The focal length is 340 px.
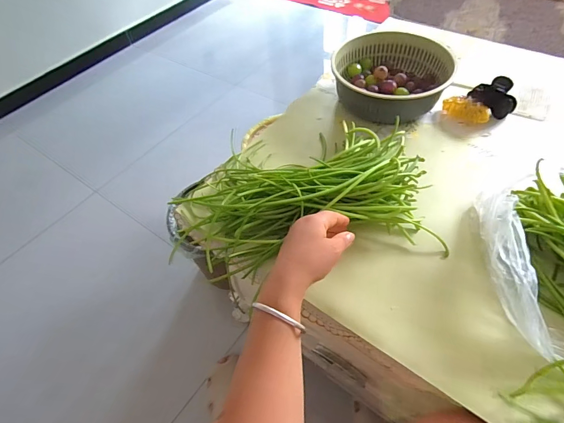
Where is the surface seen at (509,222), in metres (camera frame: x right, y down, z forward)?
(0.282, 0.013, 0.427)

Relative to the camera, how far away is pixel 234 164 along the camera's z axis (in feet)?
1.983

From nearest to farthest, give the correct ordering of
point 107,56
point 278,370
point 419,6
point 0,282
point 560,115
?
point 278,370 < point 560,115 < point 0,282 < point 419,6 < point 107,56

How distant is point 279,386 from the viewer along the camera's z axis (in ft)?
1.073

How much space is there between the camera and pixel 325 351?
0.670 meters

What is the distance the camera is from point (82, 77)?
1832mm

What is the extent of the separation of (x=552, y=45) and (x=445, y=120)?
737mm

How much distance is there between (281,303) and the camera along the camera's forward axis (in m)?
0.357

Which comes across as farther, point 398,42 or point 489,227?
point 398,42

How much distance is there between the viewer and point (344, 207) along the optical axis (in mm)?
494

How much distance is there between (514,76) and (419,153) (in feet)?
1.113

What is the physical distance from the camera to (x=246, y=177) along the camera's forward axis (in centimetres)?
57.2

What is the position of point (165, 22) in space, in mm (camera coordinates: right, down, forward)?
(-770, -1248, 2270)

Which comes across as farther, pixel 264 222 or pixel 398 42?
pixel 398 42

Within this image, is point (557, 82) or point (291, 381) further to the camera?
point (557, 82)

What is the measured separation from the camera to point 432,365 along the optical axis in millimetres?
396

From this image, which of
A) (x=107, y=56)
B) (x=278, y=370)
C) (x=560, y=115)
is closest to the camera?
(x=278, y=370)

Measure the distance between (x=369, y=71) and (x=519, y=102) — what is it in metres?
0.291

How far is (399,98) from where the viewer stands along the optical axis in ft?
2.118

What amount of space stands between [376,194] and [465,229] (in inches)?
5.58

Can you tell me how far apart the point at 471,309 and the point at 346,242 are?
0.179 meters

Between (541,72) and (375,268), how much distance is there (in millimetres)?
603

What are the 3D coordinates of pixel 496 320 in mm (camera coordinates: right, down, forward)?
(260, 132, 417)
